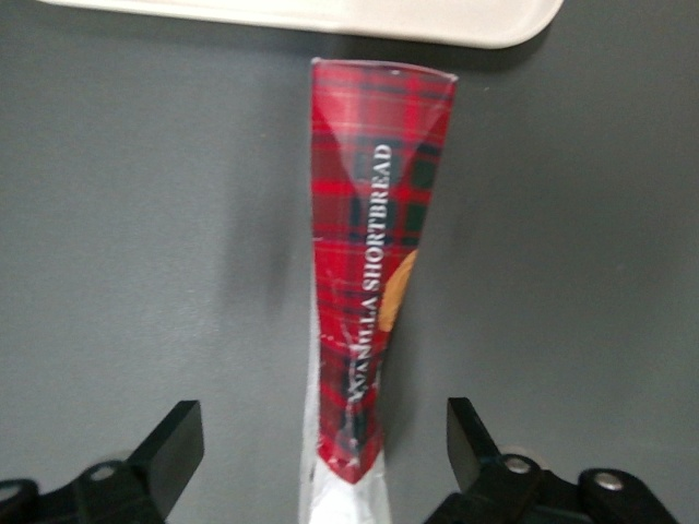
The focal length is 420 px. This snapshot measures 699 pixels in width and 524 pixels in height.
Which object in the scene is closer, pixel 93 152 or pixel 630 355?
pixel 93 152

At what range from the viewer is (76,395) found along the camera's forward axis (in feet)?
0.740

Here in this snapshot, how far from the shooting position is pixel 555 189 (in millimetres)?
232

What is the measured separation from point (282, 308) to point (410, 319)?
71 mm

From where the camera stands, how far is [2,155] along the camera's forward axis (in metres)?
0.200

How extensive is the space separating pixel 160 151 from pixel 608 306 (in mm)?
262

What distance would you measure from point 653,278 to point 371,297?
21.6 centimetres

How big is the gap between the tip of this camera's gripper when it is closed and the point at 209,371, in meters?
0.095

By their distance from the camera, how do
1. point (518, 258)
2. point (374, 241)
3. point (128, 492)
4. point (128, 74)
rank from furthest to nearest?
point (518, 258)
point (128, 74)
point (374, 241)
point (128, 492)

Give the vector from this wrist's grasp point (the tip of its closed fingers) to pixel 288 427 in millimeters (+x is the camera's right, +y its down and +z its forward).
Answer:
(-25, 39, 79)

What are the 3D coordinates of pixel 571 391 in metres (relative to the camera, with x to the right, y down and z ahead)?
(0.134, 0.076, 0.258)

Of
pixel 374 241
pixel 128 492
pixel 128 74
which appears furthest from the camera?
pixel 128 74

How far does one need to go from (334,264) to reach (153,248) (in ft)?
0.446

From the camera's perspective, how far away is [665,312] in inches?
10.01

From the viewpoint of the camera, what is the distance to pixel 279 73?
205mm

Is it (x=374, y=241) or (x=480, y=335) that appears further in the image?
(x=480, y=335)

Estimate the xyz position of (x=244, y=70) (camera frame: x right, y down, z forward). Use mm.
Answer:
(-53, -95, 204)

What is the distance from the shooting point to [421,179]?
12.0 centimetres

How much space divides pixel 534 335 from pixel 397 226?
16.8 cm

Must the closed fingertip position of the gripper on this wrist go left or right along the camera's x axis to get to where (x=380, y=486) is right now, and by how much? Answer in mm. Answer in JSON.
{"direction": "right", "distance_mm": 21}

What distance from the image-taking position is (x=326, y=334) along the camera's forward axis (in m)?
0.126

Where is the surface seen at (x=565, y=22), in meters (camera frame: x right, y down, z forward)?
(0.108, -0.125, 0.215)

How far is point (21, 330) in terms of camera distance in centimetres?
21.6

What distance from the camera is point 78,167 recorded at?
0.670 ft

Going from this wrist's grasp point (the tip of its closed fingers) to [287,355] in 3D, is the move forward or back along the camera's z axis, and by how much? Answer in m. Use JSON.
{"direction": "forward", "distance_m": 0.070}

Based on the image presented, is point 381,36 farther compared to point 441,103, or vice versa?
point 381,36

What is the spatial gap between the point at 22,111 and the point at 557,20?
0.265 meters
